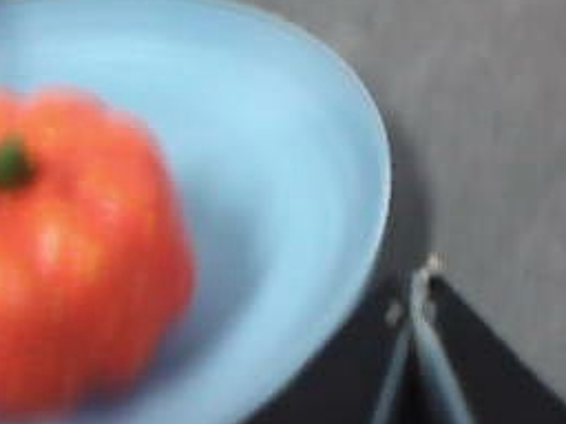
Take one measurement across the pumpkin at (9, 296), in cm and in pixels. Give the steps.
Real size ~ 7.8 cm
Endpoints: (9, 93), (9, 418)
Size in pixels = 418 - 93 = 325 px
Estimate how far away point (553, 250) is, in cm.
28.3
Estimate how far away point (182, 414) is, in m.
0.242
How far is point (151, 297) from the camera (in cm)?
22.8
